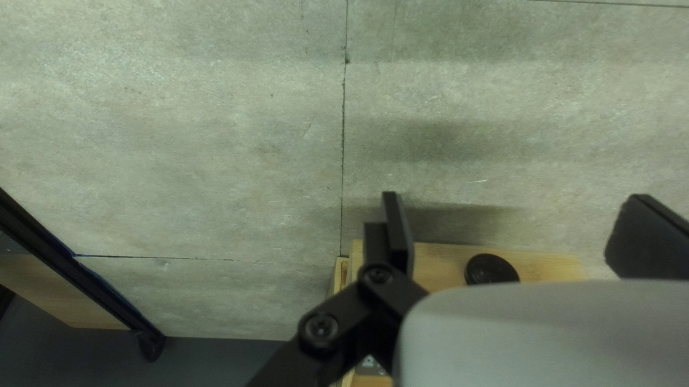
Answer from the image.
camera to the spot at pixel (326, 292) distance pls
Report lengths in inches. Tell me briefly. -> 20.0 inches.
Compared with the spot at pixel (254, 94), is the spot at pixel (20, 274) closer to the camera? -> No.
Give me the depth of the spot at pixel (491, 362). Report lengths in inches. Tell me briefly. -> Roughly 2.6 inches.
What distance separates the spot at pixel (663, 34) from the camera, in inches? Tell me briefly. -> Maybe 8.2 inches.
